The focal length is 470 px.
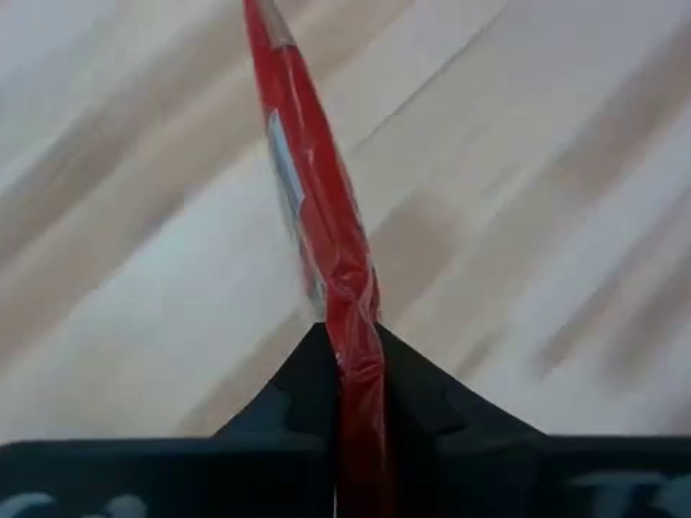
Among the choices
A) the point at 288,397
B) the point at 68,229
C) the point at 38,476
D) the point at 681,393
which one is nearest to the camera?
the point at 38,476

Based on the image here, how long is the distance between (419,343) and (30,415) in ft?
0.723

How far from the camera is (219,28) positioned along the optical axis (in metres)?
0.292

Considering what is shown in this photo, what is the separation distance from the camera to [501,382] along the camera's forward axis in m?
0.281

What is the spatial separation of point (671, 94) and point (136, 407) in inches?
15.65

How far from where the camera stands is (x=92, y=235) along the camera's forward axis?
25.8 centimetres

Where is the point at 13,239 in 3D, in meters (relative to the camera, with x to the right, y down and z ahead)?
(-0.191, -0.011, 0.250)

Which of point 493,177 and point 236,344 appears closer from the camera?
point 236,344

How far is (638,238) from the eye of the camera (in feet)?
1.022

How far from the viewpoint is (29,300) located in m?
0.246

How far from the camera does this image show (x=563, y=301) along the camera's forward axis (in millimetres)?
296

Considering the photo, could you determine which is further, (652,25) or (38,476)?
(652,25)

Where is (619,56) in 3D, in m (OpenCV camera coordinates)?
(0.186, -0.138, 0.334)

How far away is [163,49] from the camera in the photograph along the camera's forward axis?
0.284 meters

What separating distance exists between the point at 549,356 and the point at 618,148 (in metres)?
0.146

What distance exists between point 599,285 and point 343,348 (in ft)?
0.880

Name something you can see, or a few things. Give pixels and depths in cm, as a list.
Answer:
- packet [346,346]: 8.4 cm

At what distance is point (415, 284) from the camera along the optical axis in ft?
0.930
